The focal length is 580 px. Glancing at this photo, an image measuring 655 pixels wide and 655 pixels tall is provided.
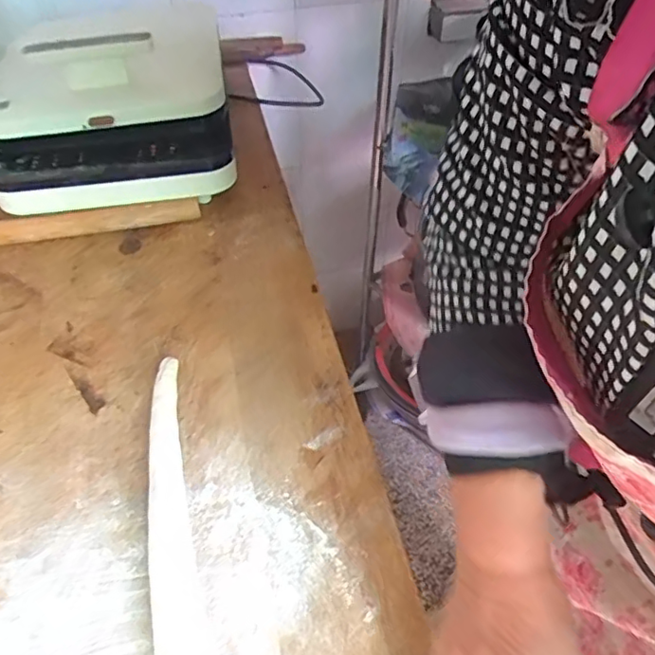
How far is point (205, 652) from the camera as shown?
38.2 cm

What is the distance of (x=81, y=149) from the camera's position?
664 mm

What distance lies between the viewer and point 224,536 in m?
0.438

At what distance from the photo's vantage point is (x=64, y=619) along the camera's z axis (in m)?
0.399

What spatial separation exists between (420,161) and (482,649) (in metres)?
0.723

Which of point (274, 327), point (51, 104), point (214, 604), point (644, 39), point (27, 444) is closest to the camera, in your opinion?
point (644, 39)

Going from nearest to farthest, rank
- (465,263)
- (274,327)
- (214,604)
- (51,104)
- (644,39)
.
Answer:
(644,39) → (465,263) → (214,604) → (274,327) → (51,104)

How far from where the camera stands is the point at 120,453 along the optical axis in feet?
1.612

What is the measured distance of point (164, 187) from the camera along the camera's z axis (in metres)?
0.675

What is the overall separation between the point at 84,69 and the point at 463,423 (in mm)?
594

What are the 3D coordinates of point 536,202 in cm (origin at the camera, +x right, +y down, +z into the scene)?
(10.6, -6.4, 30.1)

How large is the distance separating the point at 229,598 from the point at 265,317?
276 mm

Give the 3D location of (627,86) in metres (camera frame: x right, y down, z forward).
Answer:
(0.102, -0.081, 0.202)

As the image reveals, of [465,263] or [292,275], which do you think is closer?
[465,263]

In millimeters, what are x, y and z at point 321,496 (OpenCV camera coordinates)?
(-5, 135, 457)

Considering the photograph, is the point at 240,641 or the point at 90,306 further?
the point at 90,306

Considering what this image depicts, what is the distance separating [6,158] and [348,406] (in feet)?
1.653

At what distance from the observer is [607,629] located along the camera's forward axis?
561mm

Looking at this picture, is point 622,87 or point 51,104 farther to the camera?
point 51,104

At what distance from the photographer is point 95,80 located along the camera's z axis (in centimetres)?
67.3

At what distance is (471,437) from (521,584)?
0.094 meters

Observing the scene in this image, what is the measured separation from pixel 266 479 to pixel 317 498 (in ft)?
0.147

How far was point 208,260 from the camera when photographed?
660 millimetres
